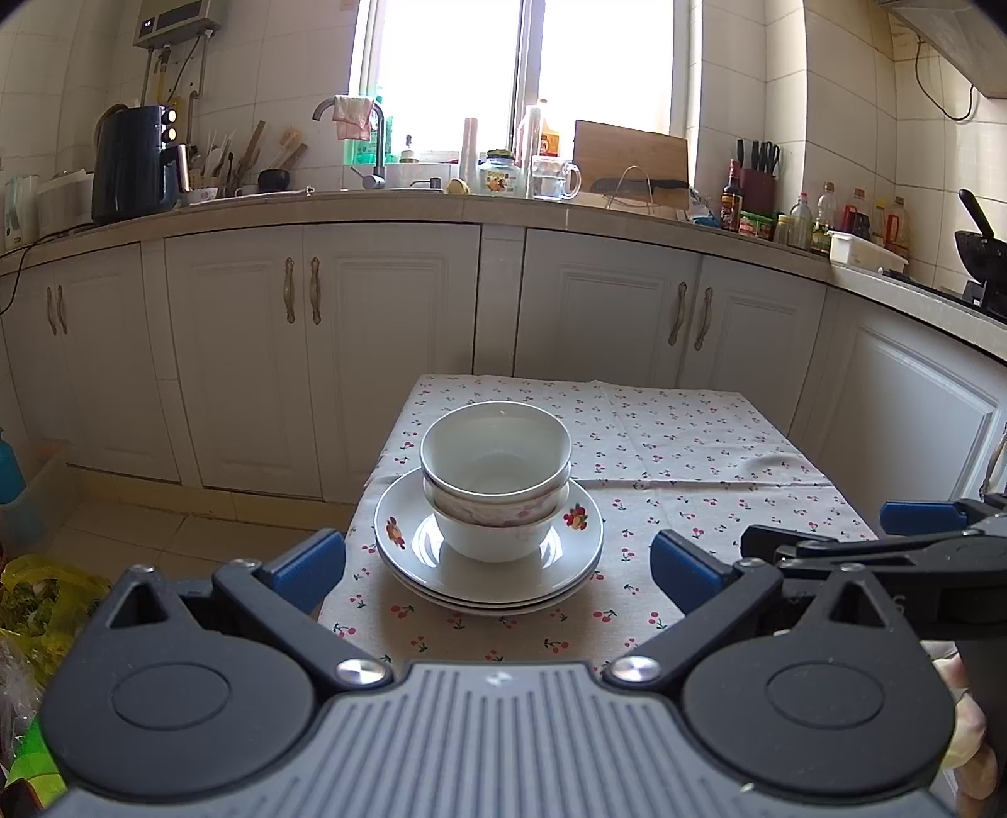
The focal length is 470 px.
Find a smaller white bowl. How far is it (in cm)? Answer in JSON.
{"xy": [484, 543], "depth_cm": 33.6}
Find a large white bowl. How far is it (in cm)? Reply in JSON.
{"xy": [498, 450], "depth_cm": 38.1}
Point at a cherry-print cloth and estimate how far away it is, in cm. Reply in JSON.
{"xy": [697, 464], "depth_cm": 55.1}
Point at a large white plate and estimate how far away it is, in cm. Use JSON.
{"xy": [410, 540], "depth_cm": 38.6}
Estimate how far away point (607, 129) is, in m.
1.18
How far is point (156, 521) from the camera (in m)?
1.11
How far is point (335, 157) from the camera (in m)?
1.20
